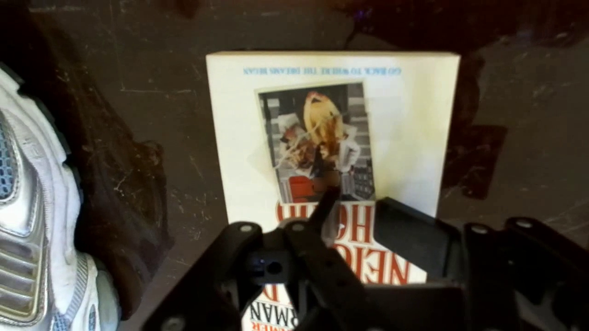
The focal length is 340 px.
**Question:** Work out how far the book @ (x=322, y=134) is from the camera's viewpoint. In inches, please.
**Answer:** 5.6 inches.

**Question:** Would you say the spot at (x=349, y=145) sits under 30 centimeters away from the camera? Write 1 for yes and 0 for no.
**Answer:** 1

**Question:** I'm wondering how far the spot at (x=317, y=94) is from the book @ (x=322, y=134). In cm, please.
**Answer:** 1.7 centimeters.

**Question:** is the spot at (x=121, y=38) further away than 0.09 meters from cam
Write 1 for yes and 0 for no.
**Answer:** 1

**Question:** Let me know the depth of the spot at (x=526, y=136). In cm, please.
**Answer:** 14.6 centimeters.

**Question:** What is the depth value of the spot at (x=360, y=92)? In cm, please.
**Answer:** 13.2 centimeters.

